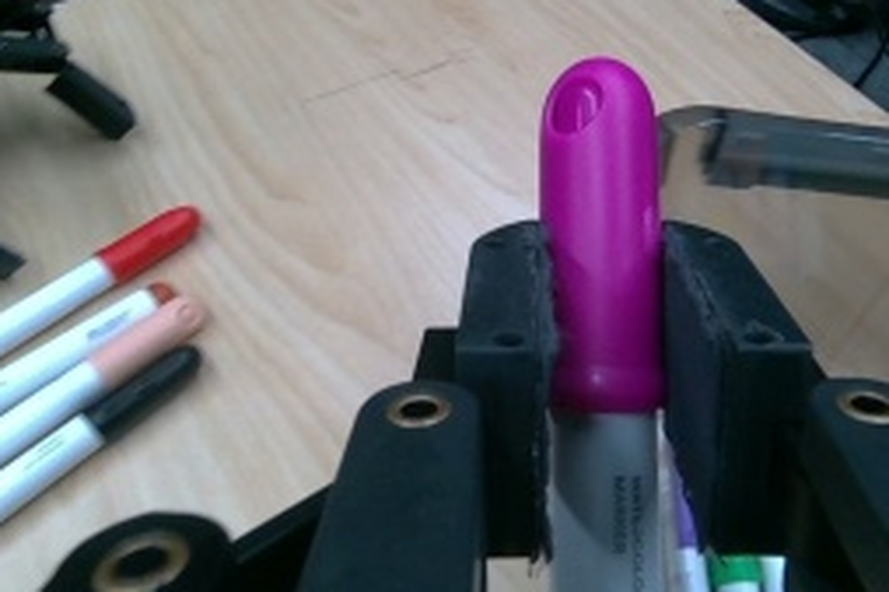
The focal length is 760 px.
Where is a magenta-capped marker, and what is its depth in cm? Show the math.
Position in the image: (596, 127)
Edges: (551, 236), (660, 233)
Size in pixels = sqrt((660 - 551)**2 + (236 - 233)**2) = 109 px
Actual size ~ 1.5 cm
Depth = focal length * actual size / size in pixels = 760 * 1.5 / 109 = 10.5 cm
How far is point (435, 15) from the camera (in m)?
0.493
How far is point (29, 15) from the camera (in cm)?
35.8
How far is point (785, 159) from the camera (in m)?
0.264
